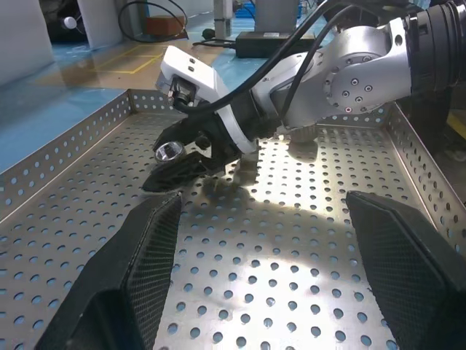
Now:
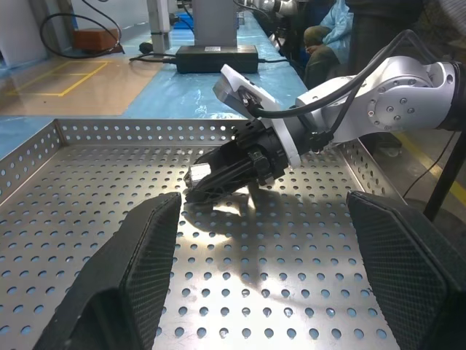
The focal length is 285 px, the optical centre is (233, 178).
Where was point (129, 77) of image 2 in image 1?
hidden
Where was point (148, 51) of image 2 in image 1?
[211, 37]
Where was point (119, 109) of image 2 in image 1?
hidden
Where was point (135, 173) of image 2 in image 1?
hidden
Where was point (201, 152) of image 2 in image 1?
hidden
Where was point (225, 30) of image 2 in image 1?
[284, 18]
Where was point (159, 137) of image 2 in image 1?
hidden
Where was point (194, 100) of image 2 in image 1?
hidden
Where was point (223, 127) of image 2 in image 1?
hidden
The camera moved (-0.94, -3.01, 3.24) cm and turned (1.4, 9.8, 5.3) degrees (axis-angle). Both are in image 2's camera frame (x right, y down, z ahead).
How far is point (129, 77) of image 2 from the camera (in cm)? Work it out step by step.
Same point in image 1: hidden, so can't triangulate
Depth by eye ≈ 69.0 cm
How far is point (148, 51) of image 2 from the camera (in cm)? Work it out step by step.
Same point in image 1: (211, 37)
Lens distortion: small
Without the rotation = (211, 37) rotated by (-1.4, -9.8, -5.3) degrees = (148, 46)
Parallax in y = 46 - 51 = -5 px, too small to triangulate
Depth by eye ≈ 89.8 cm
